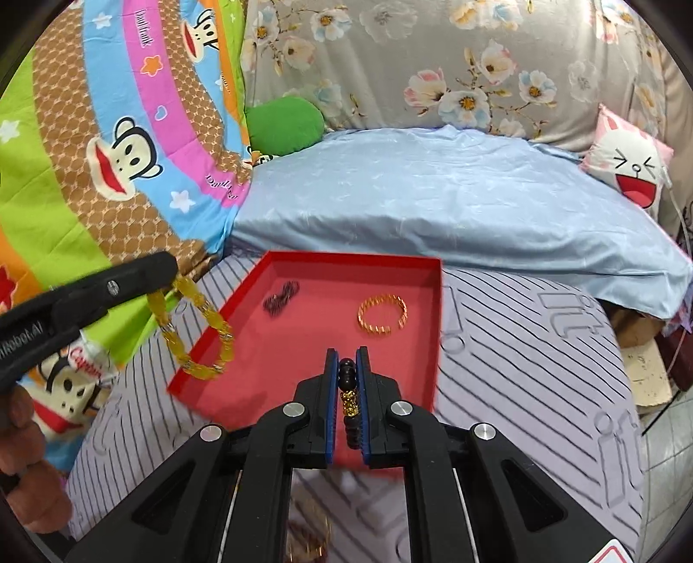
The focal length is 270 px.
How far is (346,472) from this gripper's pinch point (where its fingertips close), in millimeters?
125

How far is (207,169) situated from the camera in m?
0.57

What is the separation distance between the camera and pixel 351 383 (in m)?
0.11

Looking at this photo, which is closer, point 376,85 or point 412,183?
point 412,183

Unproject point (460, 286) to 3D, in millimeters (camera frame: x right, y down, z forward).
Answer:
(147, -6, 330)

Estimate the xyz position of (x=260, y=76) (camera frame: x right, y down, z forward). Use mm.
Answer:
(-369, -909, 820)

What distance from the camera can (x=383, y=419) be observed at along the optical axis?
0.252ft

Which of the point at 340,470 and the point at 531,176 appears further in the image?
the point at 531,176

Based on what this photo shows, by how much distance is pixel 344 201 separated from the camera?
49.6 centimetres

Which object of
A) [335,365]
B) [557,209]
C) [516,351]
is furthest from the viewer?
[557,209]

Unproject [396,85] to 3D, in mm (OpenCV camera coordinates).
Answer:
(193, -826, 827)

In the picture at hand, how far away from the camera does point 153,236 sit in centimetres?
41.6

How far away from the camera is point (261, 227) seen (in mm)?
502

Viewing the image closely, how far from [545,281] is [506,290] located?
0.08m

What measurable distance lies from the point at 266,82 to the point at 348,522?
133.5 centimetres

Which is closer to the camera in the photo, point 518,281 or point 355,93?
point 518,281

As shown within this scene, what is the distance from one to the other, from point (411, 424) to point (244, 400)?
0.23m

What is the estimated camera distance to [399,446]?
0.07 meters

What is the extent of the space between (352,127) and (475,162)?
624 mm

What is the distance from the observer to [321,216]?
46.4cm

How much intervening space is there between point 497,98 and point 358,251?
940mm

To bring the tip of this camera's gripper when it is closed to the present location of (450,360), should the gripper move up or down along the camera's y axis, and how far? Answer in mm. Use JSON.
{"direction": "down", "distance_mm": 33}

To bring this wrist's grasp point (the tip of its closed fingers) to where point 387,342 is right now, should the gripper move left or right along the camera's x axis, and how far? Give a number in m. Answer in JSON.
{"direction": "right", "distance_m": 0.042}

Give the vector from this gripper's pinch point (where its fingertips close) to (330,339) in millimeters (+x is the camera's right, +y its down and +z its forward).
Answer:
(-21, 17, 168)

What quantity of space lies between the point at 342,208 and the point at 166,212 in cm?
35.8

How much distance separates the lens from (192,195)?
502 millimetres

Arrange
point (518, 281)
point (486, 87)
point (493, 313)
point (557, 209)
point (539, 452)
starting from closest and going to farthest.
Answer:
point (539, 452), point (493, 313), point (518, 281), point (557, 209), point (486, 87)
